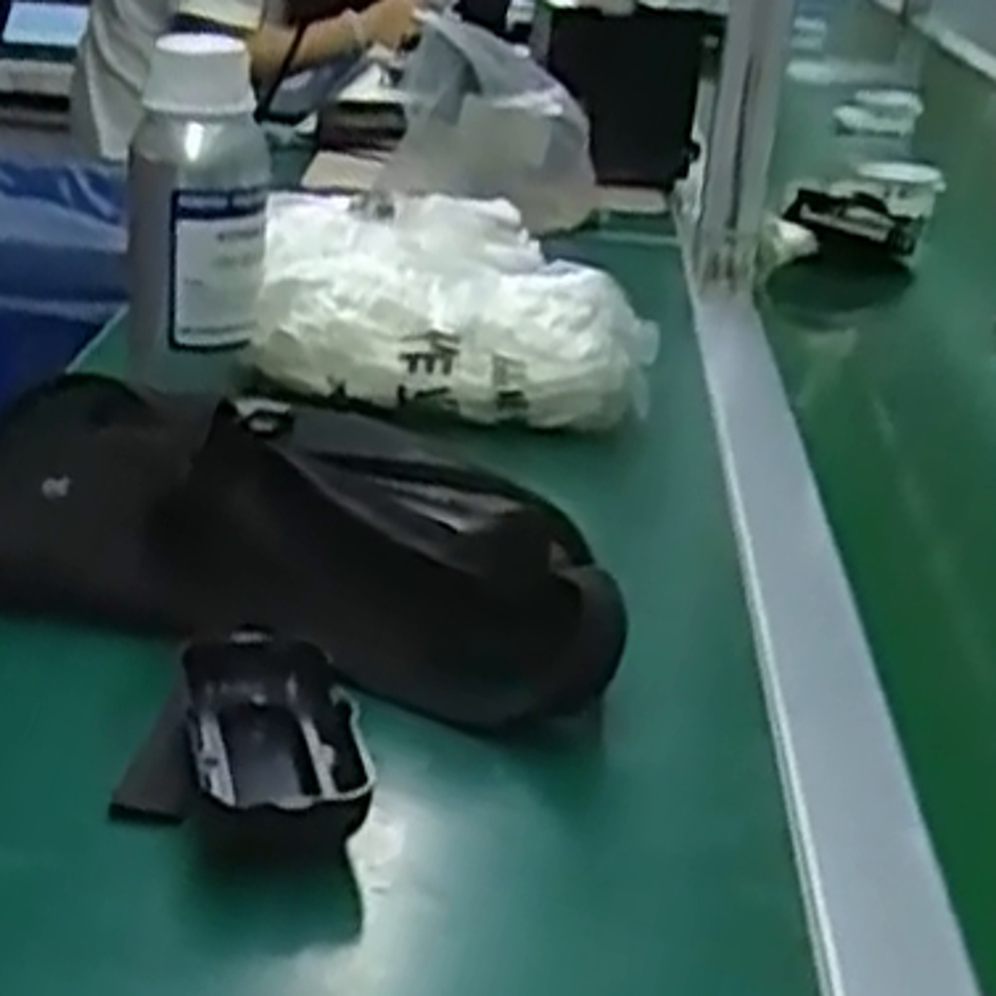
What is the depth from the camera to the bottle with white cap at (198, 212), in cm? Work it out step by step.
Opposite edges: (198, 33), (198, 392)
Physical size across the line of sight ~ 19.9 cm
Size in the image = 392 - 33 = 359 px
Focal length ~ 1760 px
Distance = focal length * physical size / size in the image = 1760 * 19.9 / 359 = 97.6 cm
